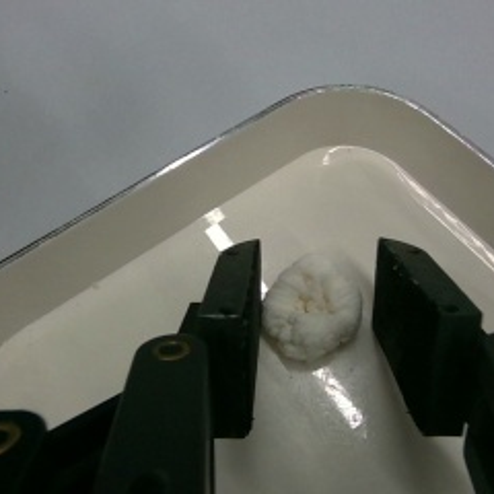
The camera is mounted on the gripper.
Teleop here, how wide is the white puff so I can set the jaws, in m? 0.021 m.
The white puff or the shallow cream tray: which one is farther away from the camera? The shallow cream tray.
